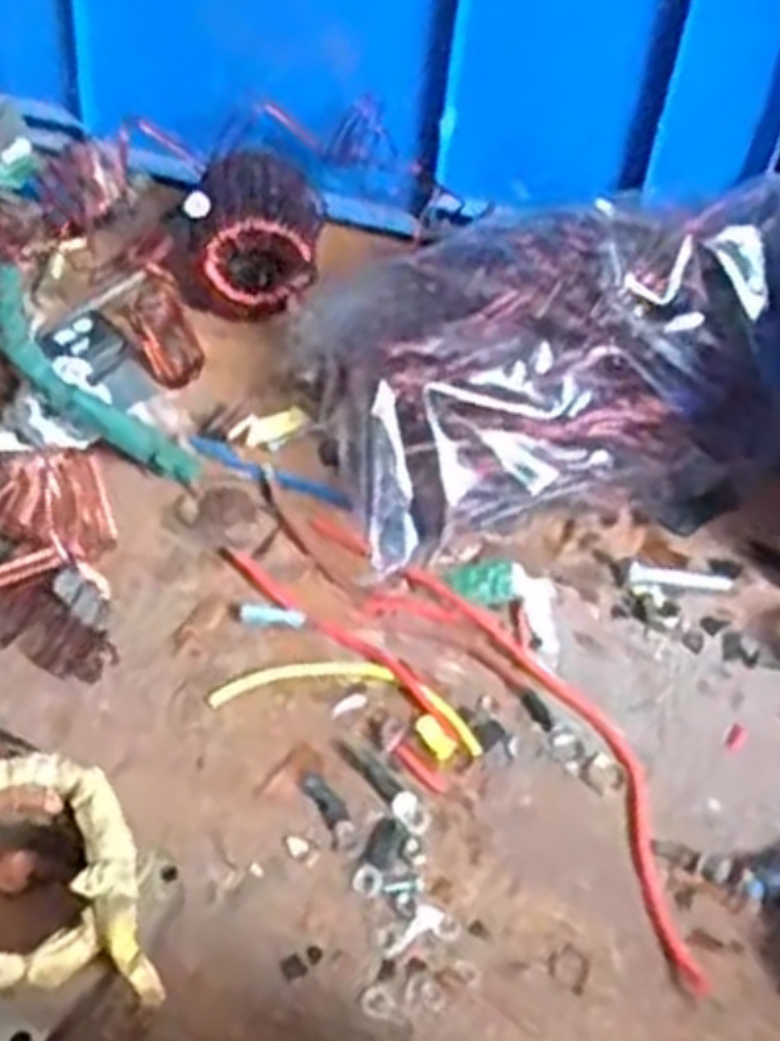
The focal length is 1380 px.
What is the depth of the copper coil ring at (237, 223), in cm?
62.1
